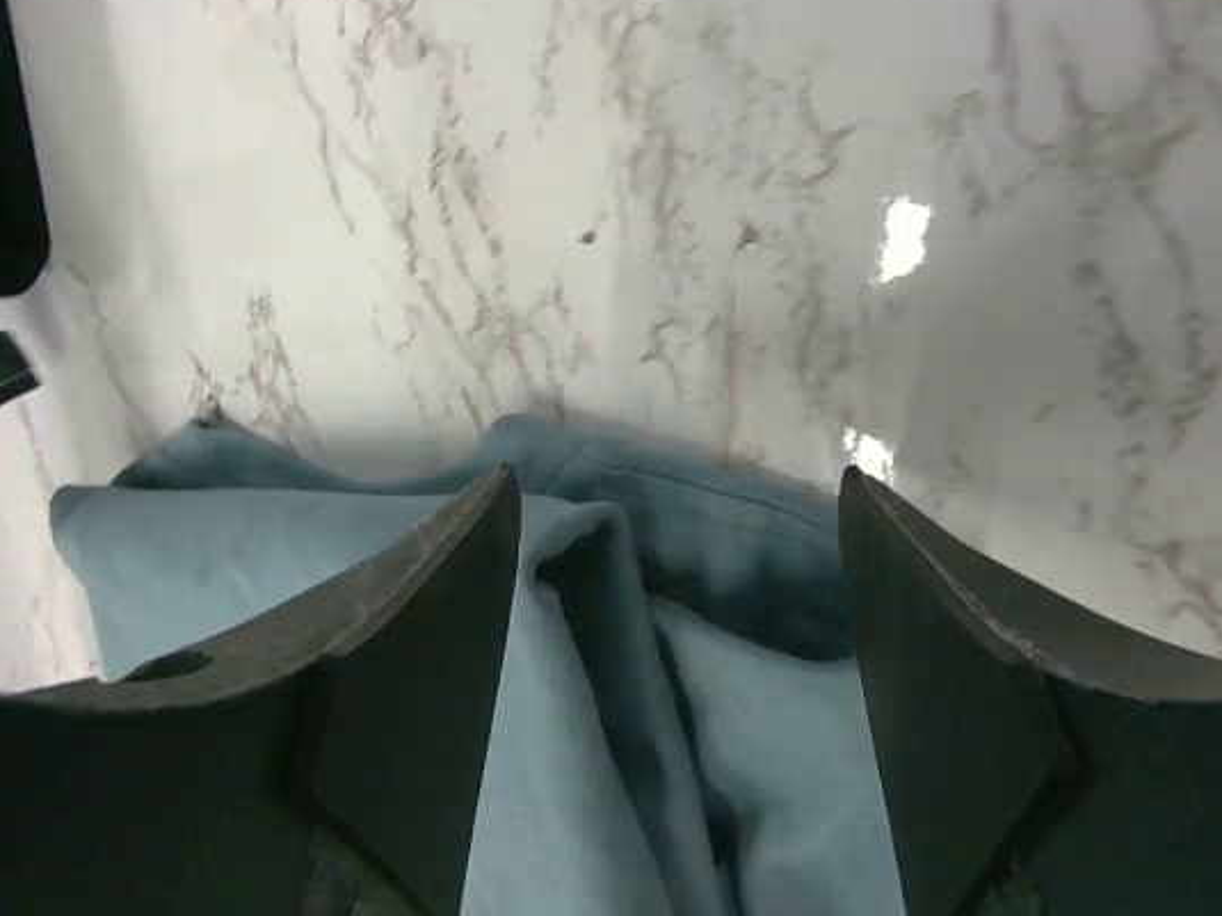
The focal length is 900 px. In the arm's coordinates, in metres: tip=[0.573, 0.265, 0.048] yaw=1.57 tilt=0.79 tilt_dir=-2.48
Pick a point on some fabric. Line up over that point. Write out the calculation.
Fabric: pixel (679, 768)
Going straight down, the gripper lands at: (760, 441)
Offset right in the picture ≈ -0.006 m
Offset up in the picture ≈ -0.064 m
Picture right, in the arm's axes = (cos(yaw), sin(yaw)) = (cos(1.57), sin(1.57)) = (0.001, 1.000)
Picture up, in the arm's axes = (-sin(yaw), cos(yaw)) = (-1.000, 0.001)
Move = offset right × picture right + offset up × picture up = -0.006 × (0.001, 1.000) + (-0.064) × (-1.000, 0.001) = (0.064, -0.006) m
Goal = tip + move = (0.573, 0.265) + (0.064, -0.006) = (0.637, 0.259) m
Length of the move = √(0.064² + (-0.006)²) = 0.064 m
Lined up to begin with (within 0.02 m)? 0.064 ≥ 0.02, so no
